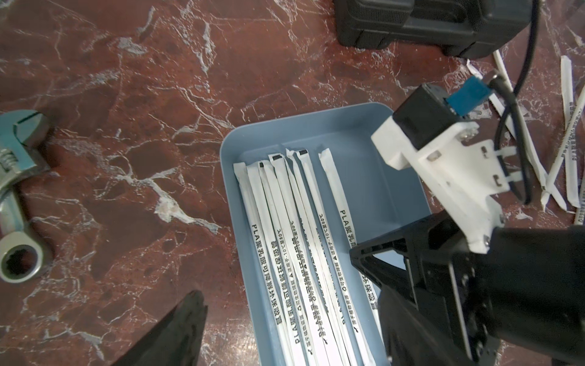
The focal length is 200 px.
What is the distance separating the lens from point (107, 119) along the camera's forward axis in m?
0.215

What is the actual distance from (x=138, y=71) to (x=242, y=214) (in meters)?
0.192

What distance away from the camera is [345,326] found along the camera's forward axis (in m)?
0.201

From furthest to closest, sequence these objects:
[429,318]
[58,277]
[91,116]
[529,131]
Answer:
[529,131] > [91,116] > [58,277] > [429,318]

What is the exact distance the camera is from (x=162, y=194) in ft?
0.682

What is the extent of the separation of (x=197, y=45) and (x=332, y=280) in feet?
0.960

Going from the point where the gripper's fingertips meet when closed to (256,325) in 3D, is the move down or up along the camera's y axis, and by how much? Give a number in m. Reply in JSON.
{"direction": "down", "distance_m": 0.066}

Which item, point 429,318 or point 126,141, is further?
point 126,141

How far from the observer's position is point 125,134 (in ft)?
0.703

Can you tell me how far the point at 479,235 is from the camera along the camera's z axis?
11.0 cm

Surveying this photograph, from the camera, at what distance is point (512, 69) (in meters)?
0.311

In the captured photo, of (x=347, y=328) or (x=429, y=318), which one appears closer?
(x=429, y=318)

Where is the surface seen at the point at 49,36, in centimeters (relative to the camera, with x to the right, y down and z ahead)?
(-26.4, -14.8, 22.3)

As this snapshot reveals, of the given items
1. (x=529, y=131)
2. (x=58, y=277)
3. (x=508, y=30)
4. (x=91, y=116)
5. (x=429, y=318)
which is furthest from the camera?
(x=529, y=131)

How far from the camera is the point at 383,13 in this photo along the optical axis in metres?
0.226

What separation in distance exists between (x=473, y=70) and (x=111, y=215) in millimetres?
485

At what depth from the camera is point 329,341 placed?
0.194 meters

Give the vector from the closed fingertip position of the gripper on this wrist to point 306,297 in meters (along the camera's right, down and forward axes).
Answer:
(0.014, 0.054, 0.103)

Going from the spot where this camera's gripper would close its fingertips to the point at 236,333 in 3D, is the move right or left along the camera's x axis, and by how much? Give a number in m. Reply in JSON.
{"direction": "left", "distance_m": 0.052}

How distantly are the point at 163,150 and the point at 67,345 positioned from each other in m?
0.176

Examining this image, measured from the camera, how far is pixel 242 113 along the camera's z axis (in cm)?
23.7

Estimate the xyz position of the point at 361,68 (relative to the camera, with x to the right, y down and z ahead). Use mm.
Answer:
(92, -140, 272)

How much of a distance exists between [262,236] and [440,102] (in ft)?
0.571

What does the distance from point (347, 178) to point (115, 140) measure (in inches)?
9.84

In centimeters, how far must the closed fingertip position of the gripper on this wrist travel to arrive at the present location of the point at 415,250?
8.3

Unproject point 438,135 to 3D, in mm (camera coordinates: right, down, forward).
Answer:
(90, -27, 125)
